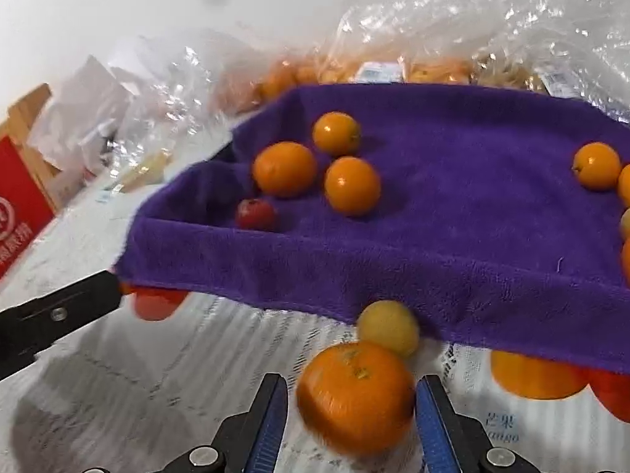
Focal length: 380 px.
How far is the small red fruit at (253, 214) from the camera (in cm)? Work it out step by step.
Actual size: about 2.4 cm
Edge pixels: (235, 214), (277, 214)
Size in pixels = 277 - 235 = 42 px
Distance = focal length * actual size / size in pixels = 380 * 2.4 / 42 = 21.7 cm
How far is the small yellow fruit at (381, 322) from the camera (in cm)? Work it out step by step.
Actual size: about 2.5 cm
Edge pixels: (360, 313), (419, 338)
Size in pixels = sqrt((419 - 360)^2 + (338 - 313)^2) = 64 px
Distance = focal length * actual size / size in pixels = 380 * 2.5 / 64 = 14.8 cm
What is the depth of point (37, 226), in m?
0.566
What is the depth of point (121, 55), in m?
0.523
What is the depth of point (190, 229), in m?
0.181
